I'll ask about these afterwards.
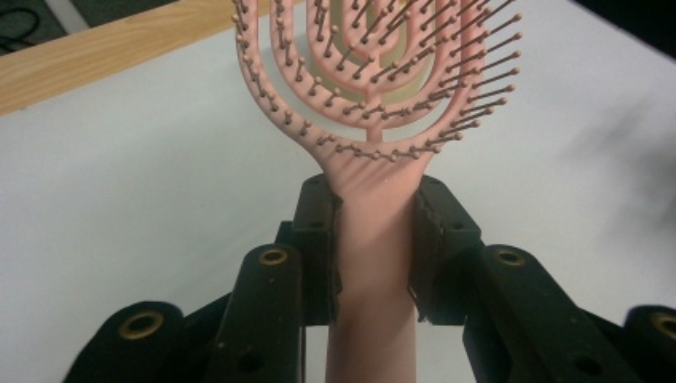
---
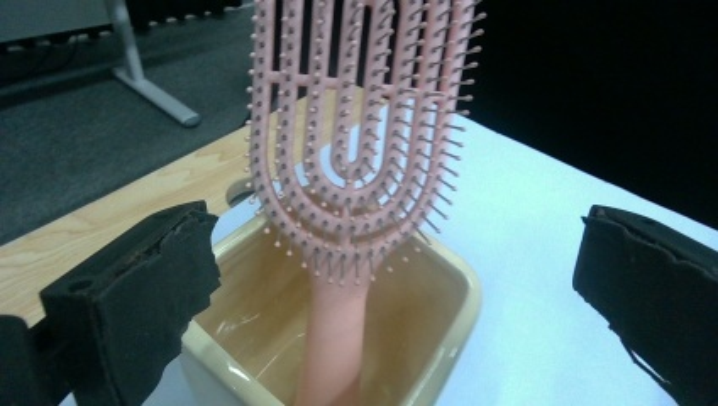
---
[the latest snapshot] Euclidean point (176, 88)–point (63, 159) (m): 0.522
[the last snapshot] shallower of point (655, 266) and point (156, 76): point (655, 266)
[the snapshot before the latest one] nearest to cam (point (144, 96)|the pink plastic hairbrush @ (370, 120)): pink plastic hairbrush @ (370, 120)
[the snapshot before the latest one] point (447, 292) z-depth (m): 0.077
